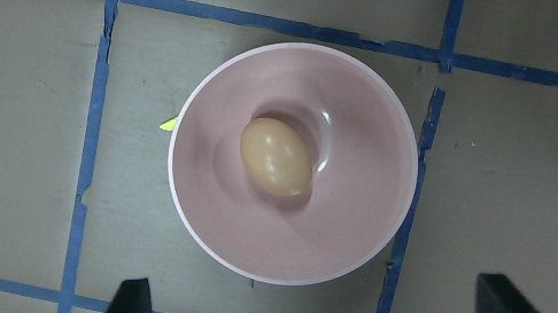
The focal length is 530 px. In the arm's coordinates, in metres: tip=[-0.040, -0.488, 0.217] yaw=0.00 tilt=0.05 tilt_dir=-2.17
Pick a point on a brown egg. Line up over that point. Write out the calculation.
Brown egg: at (277, 158)
Where the gripper would land: (295, 143)
Offset right in the picture ≈ -0.012 m
Offset up in the picture ≈ -0.009 m
Picture right, in the arm's axes = (cos(yaw), sin(yaw)) = (cos(0.00), sin(0.00)) = (1.000, 0.000)
Picture up, in the arm's axes = (-sin(yaw), cos(yaw)) = (0.000, 1.000)
Move = offset right * picture right + offset up * picture up = -0.012 * (1.000, 0.000) + (-0.009) * (0.000, 1.000) = (-0.012, -0.009) m
Goal = tip + move = (-0.040, -0.488) + (-0.012, -0.009) = (-0.052, -0.497) m
Length of the move = sqrt((-0.012)^2 + (-0.009)^2) = 0.015 m
Lined up before the move (within 0.02 m)? 0.015 < 0.02, so yes
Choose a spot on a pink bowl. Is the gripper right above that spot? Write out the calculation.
Pink bowl: at (315, 236)
Where the gripper would land: (295, 143)
Offset right in the picture ≈ 0.013 m
Offset up in the picture ≈ -0.065 m
Picture right, in the arm's axes = (cos(yaw), sin(yaw)) = (cos(0.00), sin(0.00)) = (1.000, 0.000)
Picture up, in the arm's axes = (-sin(yaw), cos(yaw)) = (0.000, 1.000)
Move = offset right * picture right + offset up * picture up = 0.013 * (1.000, 0.000) + (-0.065) * (0.000, 1.000) = (0.013, -0.065) m
Goal = tip + move = (-0.040, -0.488) + (0.013, -0.065) = (-0.027, -0.553) m
Length of the move = sqrt(0.013^2 + (-0.065)^2) = 0.066 m
Lined up (within 0.02 m)? 0.066 >= 0.02, so no
